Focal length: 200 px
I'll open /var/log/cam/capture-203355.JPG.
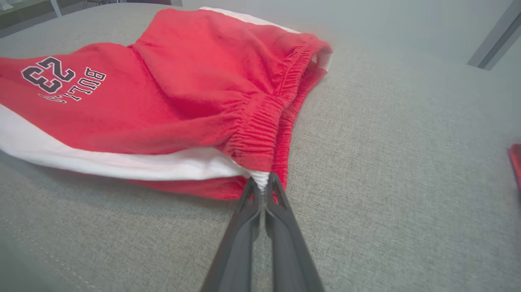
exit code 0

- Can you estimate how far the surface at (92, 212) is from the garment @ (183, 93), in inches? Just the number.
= 4.4
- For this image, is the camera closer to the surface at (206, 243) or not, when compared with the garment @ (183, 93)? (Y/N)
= Y
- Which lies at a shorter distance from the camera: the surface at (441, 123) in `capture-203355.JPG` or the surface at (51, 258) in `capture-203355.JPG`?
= surface at (51, 258) in `capture-203355.JPG`
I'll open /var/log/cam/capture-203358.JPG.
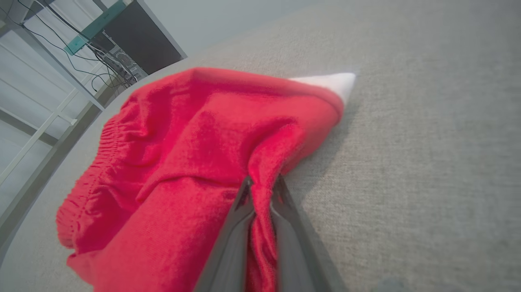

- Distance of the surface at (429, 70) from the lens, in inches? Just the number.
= 5.0
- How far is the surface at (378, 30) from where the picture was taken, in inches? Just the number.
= 7.0
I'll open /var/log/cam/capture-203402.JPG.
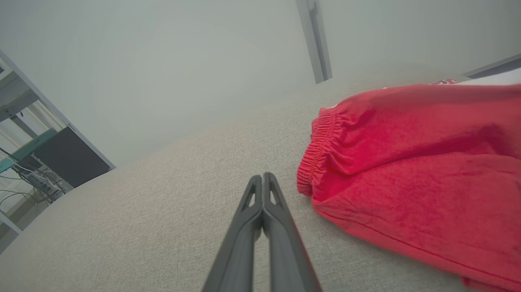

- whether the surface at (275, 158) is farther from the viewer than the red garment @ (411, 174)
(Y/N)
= Y
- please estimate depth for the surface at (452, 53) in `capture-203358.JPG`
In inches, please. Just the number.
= 5.0
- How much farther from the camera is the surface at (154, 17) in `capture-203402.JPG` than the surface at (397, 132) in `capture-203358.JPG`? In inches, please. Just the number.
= 19.5
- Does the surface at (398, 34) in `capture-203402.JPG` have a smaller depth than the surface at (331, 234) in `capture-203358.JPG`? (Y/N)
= N
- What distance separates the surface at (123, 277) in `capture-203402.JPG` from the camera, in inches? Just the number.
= 9.1
